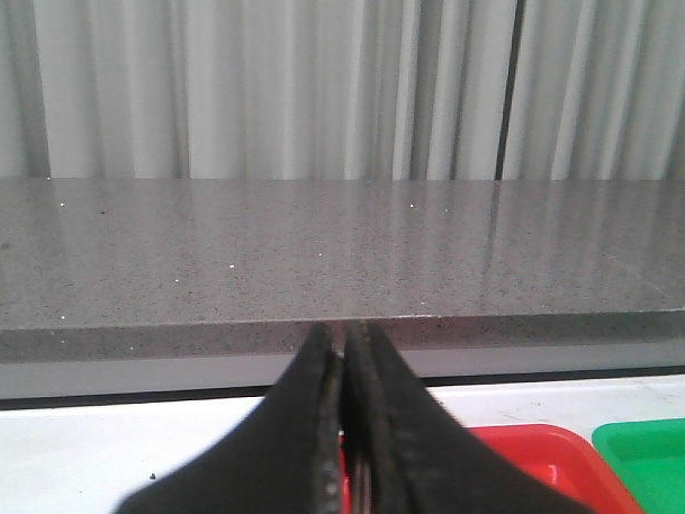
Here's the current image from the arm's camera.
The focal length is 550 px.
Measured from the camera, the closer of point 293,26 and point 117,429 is point 117,429.
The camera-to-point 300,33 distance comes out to one hundred eight centimetres.
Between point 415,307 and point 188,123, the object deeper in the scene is point 188,123.
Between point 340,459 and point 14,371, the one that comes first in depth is point 340,459.
